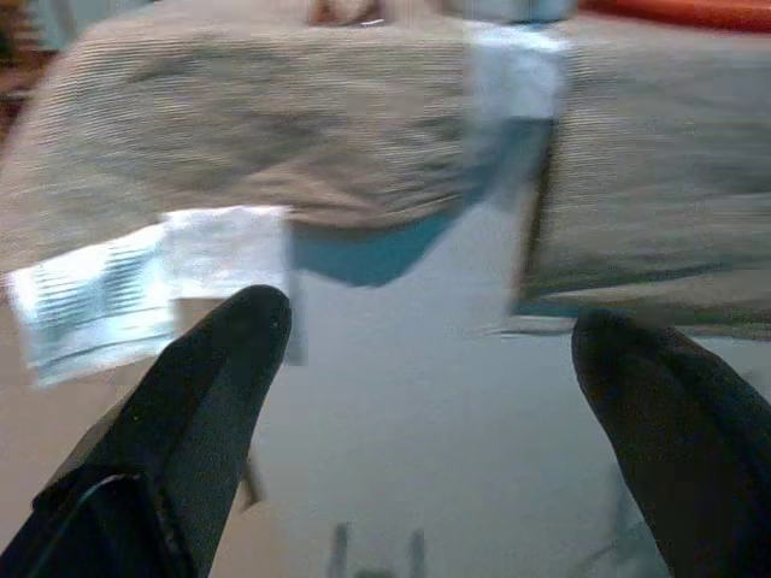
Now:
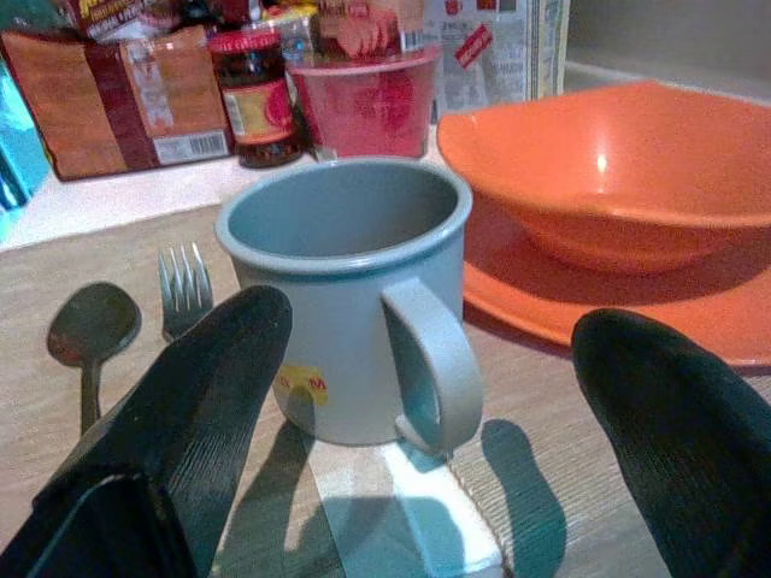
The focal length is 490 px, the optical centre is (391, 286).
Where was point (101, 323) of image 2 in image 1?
out of view
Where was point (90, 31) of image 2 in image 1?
out of view
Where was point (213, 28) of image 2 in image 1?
out of view
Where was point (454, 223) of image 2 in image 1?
out of view
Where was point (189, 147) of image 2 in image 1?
out of view
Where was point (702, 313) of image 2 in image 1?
out of view
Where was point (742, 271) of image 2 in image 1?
out of view
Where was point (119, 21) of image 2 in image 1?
out of view
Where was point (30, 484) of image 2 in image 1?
out of view
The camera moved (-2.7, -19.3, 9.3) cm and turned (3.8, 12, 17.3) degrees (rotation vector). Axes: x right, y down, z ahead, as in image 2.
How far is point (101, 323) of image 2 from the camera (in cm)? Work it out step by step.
Match in image 1: out of view, so can't triangulate
Depth by eye: about 24.5 cm
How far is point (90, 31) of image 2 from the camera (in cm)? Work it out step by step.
Match in image 1: out of view, so can't triangulate
Depth by eye: about 38.6 cm
